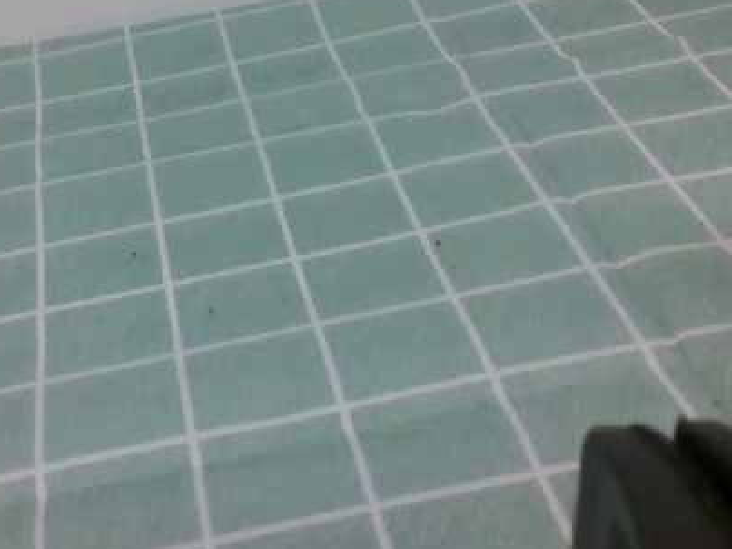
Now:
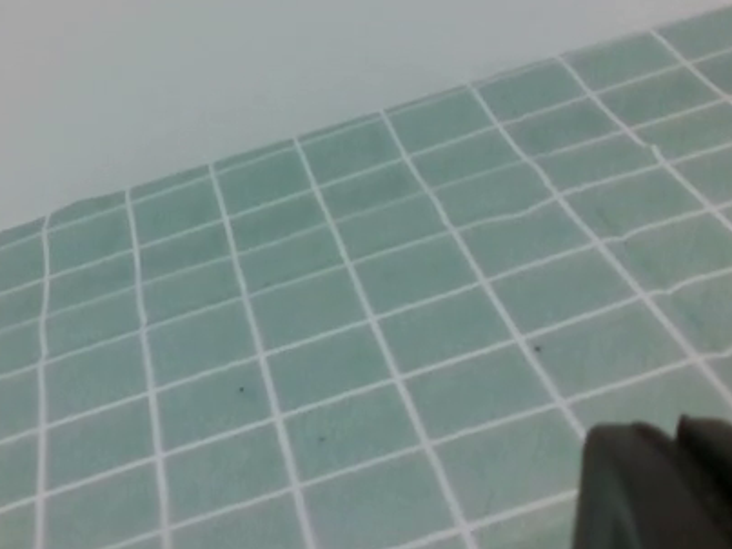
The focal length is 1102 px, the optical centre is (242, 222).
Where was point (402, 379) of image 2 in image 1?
[299, 259]
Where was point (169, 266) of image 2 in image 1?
[72, 124]
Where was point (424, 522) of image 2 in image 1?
[304, 398]
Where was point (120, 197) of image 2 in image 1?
[27, 49]
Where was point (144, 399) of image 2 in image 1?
[31, 253]
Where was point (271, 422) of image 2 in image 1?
[161, 289]
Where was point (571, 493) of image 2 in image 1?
[452, 382]
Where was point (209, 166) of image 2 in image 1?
[125, 29]
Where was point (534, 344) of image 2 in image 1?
[435, 238]
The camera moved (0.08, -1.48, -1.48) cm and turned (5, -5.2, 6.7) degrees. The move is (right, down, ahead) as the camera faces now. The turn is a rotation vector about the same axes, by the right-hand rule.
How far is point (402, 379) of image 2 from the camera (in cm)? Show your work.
Same point in image 1: (299, 259)
Lens distortion: small
With the camera's turn undone = (299, 259) rotated by (-5, 5.2, -6.7) degrees = (410, 343)
Disparity in y = 343 - 379 = -36 px
Pixels from centre = 343 - 222 = 121 px
Depth = (focal length · move down - pixels from centre · move ahead) / disparity = (1102 · (-1.48) - 121 · (-1.48)) / (-36) = (-1630.96 - (-179.08)) / (-36) = -1451.88 / (-36) = 40.3 cm
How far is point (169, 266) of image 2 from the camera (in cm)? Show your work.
Same point in image 1: (72, 124)
Lens distortion: small
With the camera's turn undone = (72, 124) rotated by (-5, 5.2, -6.7) degrees = (169, 235)
Disparity in y = 235 - 266 = -31 px
Pixels from centre = 235 - 222 = 13 px
Depth = (focal length · move down - pixels from centre · move ahead) / disparity = (1102 · (-1.48) - 13 · (-1.48)) / (-31) = (-1630.96 - (-19.24)) / (-31) = -1611.72 / (-31) = 52.0 cm
